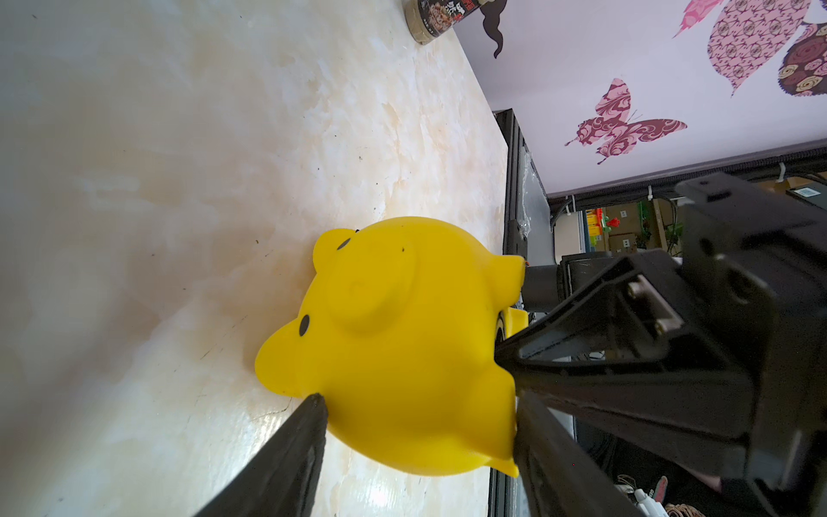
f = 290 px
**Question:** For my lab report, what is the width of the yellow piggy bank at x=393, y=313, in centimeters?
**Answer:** approximately 9.7cm

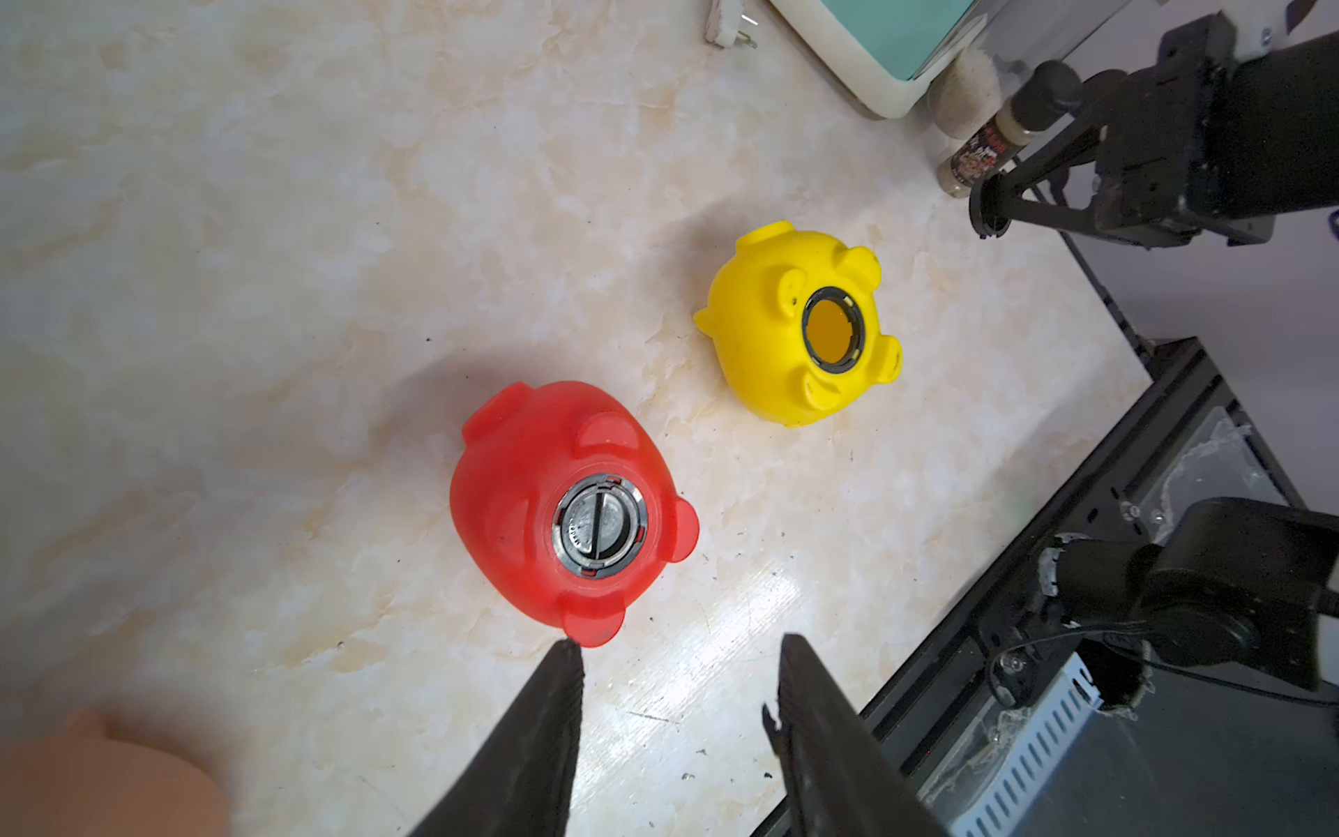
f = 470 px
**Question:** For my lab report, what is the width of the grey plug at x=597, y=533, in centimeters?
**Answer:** approximately 4.2cm

